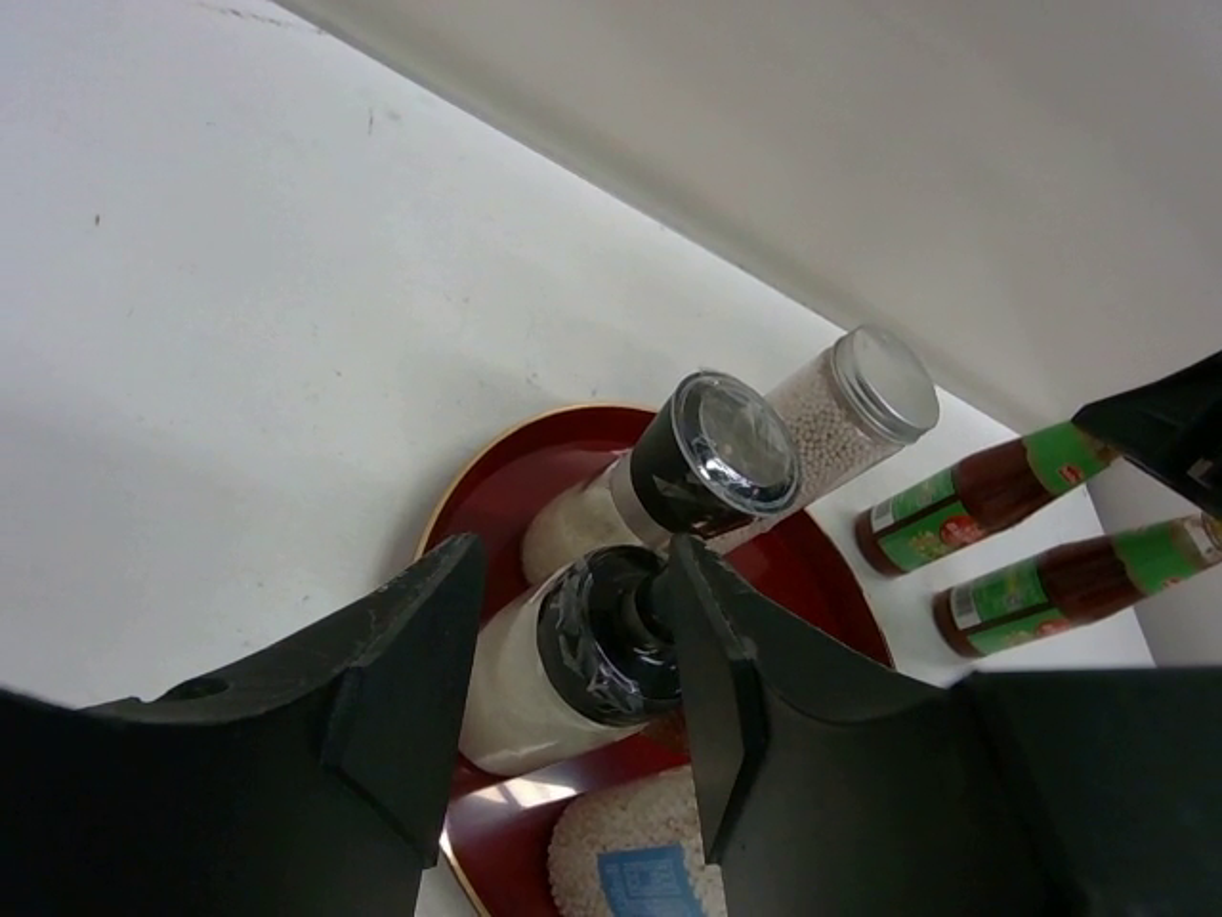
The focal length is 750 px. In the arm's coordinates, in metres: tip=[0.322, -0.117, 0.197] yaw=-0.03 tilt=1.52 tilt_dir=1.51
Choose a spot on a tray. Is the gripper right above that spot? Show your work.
Tray: at (499, 820)
Going straight down, the gripper lands at: (312, 758)
Error right in the image ~ 0.076 m
Error up in the image ~ -0.014 m
Image right, in the arm's axes = (cos(yaw), sin(yaw)) = (cos(-0.03), sin(-0.03)) = (1.000, -0.030)
Image up, in the arm's axes = (-sin(yaw), cos(yaw)) = (0.030, 1.000)
Move = error right * image right + error up * image up = 0.076 * (1.000, -0.030) + (-0.014) * (0.030, 1.000) = (0.076, -0.016) m
Goal = tip + move = (0.322, -0.117) + (0.076, -0.016) = (0.398, -0.133) m
Distance to move = sqrt(0.076**2 + (-0.016)**2) = 0.078 m
Lined up (within 0.02 m)? 0.078 >= 0.02, so no
